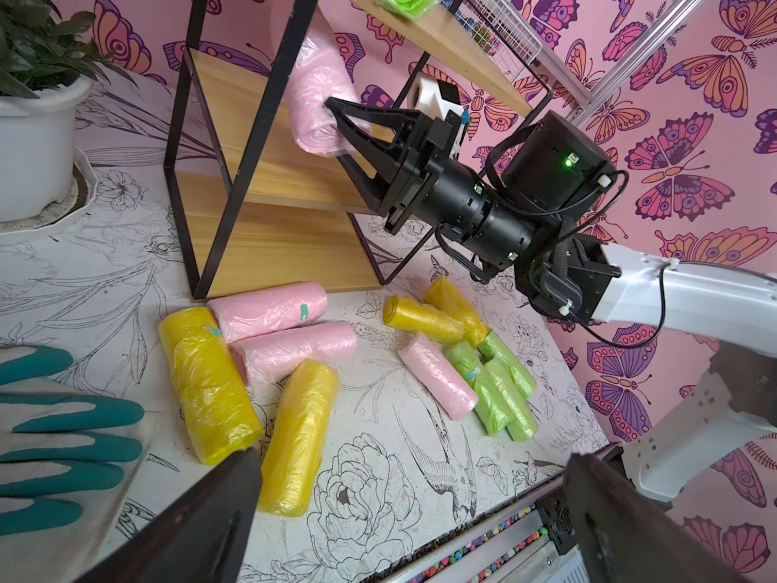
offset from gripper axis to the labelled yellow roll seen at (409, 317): Left by 1.0 cm / down by 19.4 cm.
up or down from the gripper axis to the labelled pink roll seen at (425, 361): Down.
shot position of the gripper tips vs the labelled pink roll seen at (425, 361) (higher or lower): Lower.
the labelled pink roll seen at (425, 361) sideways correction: Right by 1.6 cm.
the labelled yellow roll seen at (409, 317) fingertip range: 43.7 cm.
